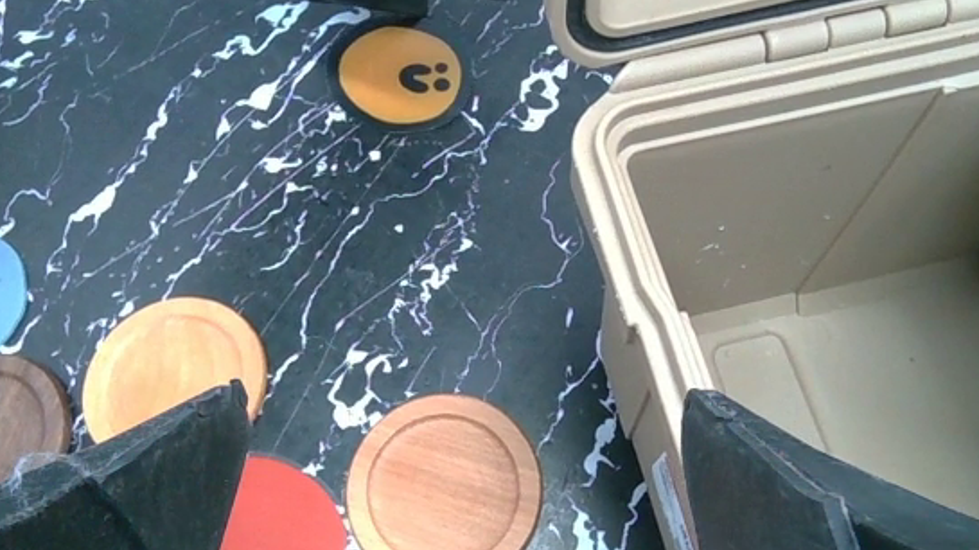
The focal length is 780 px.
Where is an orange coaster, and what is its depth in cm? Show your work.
Location: (442, 502)
Opposite edges: (347, 494), (541, 494)
Size in pixels = 541 - 347 = 194 px
Actual size ≈ 8.8 cm
Distance from the camera = focal length * actual size / size in pixels = 780 * 8.8 / 194 = 35.4 cm
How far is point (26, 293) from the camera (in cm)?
40.7
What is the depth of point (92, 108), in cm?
45.1
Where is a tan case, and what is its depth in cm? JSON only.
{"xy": [854, 279], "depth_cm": 37.8}
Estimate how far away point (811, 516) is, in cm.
8.9
